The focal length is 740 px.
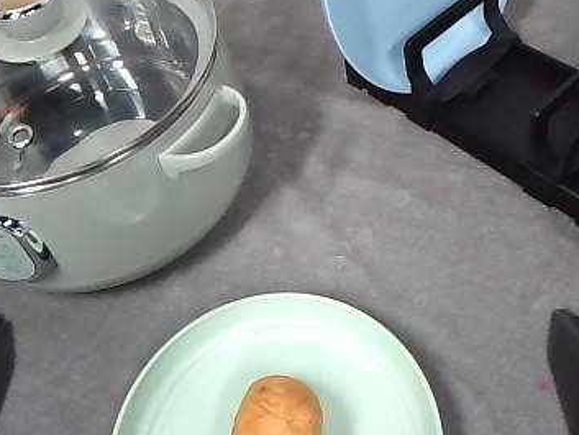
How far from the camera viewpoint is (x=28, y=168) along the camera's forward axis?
60.0 cm

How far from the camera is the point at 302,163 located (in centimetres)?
60.9

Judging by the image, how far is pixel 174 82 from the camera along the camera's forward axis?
597 millimetres

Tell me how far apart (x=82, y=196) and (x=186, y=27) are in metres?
0.164

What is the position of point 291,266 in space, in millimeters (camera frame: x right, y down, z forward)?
(1, 36, 551)

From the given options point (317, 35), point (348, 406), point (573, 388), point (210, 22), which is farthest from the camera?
point (317, 35)

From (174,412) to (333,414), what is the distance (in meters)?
0.102

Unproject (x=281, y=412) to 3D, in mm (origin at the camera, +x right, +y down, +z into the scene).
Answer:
(-5, 109, 428)

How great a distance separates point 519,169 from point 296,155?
0.177m

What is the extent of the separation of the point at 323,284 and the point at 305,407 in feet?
0.399

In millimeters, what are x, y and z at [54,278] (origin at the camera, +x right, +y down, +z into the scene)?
(-161, 41, 512)

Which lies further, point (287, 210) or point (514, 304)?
point (287, 210)

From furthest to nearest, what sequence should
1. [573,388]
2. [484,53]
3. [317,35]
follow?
1. [317,35]
2. [484,53]
3. [573,388]

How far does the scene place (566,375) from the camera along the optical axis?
0.106m

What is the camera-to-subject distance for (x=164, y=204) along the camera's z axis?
0.494 meters

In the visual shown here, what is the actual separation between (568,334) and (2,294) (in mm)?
531

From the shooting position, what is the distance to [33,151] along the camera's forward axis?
1.994 ft

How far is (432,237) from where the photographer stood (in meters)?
0.548

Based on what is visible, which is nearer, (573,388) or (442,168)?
(573,388)

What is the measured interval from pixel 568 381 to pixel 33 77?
0.567 metres

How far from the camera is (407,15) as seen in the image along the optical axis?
603mm

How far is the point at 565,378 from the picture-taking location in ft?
0.349

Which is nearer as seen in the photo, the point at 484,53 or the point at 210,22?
the point at 210,22
